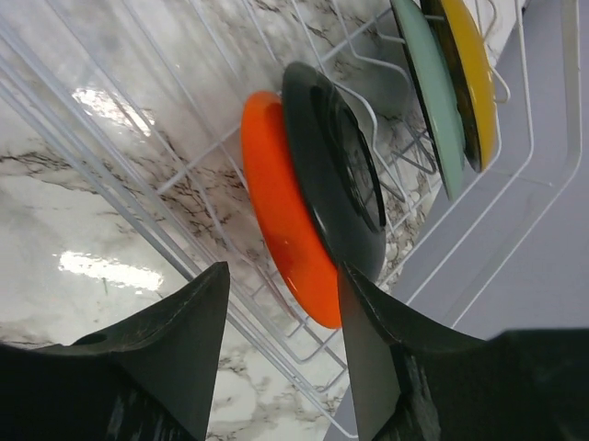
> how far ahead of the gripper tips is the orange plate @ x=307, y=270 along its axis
1.3 cm
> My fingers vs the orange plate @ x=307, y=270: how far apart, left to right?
1.1 cm to the right
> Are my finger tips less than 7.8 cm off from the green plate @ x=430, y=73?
No
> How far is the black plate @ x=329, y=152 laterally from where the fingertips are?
2.4 cm to the right
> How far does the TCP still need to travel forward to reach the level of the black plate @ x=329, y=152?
6.8 cm
